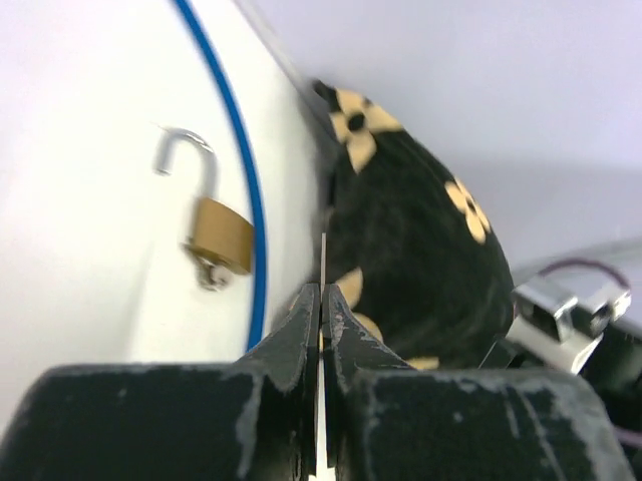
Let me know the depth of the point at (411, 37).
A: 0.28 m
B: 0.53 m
B
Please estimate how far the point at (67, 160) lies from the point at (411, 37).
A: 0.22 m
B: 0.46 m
B
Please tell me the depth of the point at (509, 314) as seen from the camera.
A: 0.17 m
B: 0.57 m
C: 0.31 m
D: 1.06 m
B
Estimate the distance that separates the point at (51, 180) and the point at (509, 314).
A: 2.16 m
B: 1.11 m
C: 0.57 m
C
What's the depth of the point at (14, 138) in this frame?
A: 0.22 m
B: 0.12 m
A
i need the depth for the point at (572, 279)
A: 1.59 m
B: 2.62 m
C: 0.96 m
C
